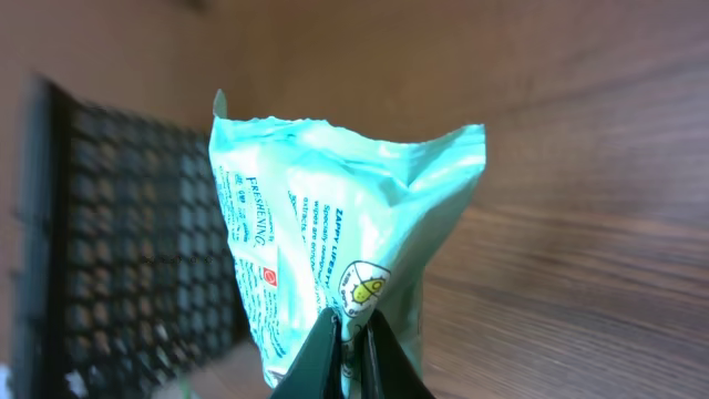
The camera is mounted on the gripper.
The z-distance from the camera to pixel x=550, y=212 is 28.0 centimetres.
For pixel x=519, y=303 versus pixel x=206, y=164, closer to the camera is pixel x=519, y=303.
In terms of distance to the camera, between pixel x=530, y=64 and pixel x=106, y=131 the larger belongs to pixel x=106, y=131.
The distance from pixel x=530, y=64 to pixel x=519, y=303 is 19.7 centimetres.
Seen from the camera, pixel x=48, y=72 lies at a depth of 73.2 centimetres.
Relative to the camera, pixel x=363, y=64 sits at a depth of 42.8 centimetres.
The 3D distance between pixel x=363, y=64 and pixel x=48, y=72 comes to 71.4 centimetres.
